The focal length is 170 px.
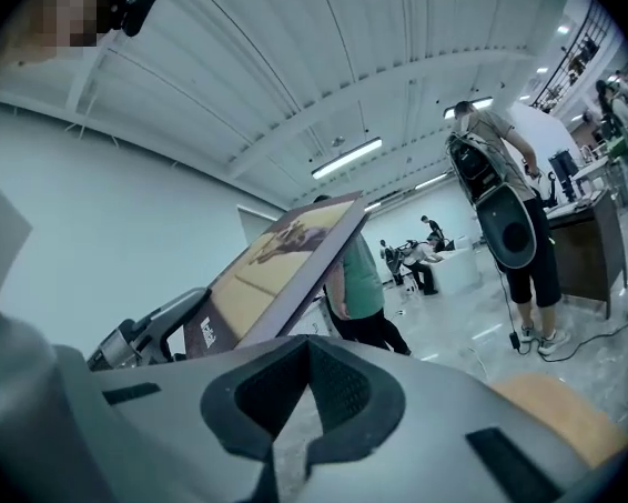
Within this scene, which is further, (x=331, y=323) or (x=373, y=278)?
(x=331, y=323)

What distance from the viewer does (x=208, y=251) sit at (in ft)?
5.146

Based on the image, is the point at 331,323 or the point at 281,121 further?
the point at 331,323

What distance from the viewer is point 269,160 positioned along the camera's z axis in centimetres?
229.1

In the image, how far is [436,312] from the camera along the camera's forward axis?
2009 millimetres

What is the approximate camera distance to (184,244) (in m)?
1.345

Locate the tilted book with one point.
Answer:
[279,260]

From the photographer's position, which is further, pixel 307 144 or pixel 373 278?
pixel 307 144

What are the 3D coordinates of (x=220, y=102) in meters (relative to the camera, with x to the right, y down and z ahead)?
(-0.905, -1.468, 1.188)

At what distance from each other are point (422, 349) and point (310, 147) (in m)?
2.960

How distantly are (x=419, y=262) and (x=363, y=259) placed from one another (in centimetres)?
242.0

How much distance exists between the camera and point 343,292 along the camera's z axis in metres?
1.088

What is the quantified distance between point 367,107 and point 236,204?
233.4cm

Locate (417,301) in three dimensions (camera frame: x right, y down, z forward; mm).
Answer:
(1917, 919, 2793)

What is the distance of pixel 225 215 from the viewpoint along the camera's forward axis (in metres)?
1.991

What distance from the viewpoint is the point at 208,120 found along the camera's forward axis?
4.265 ft

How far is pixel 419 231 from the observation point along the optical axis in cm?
473.8

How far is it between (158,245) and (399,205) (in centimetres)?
562.9
